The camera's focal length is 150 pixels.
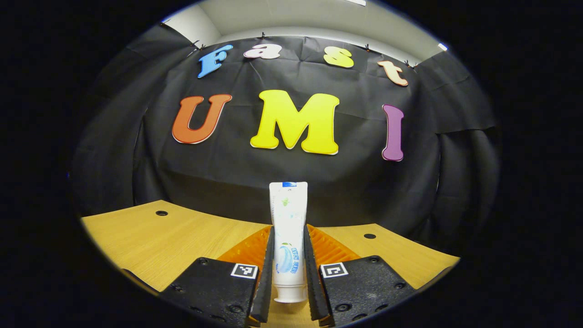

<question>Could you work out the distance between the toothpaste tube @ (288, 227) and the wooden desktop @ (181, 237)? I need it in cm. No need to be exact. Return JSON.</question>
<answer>{"result_cm": 38}</answer>
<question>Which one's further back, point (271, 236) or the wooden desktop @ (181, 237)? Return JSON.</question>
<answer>{"result": "wooden desktop @ (181, 237)"}</answer>
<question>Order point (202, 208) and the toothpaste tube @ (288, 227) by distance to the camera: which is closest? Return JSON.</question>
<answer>{"result": "toothpaste tube @ (288, 227)"}</answer>
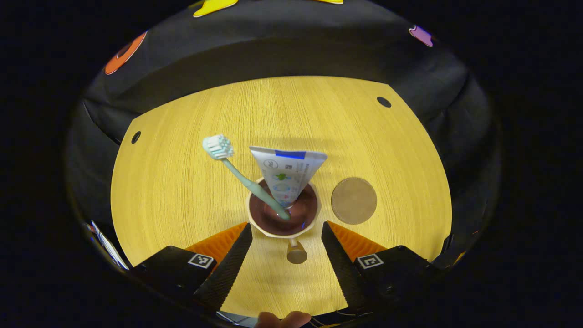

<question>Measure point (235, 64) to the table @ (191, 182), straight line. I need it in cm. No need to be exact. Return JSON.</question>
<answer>{"result_cm": 36}</answer>
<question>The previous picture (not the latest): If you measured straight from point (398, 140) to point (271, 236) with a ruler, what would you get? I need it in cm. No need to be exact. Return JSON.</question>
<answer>{"result_cm": 72}</answer>
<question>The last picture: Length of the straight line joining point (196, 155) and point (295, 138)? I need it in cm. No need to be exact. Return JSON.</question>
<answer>{"result_cm": 22}</answer>
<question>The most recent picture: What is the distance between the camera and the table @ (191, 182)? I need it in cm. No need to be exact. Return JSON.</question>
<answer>{"result_cm": 25}</answer>
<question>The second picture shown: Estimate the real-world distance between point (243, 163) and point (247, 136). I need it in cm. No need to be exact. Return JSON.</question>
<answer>{"result_cm": 8}</answer>
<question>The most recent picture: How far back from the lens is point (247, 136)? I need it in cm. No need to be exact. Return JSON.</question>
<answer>{"result_cm": 30}</answer>
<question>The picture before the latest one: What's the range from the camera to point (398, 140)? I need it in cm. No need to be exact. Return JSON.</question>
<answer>{"result_cm": 55}</answer>
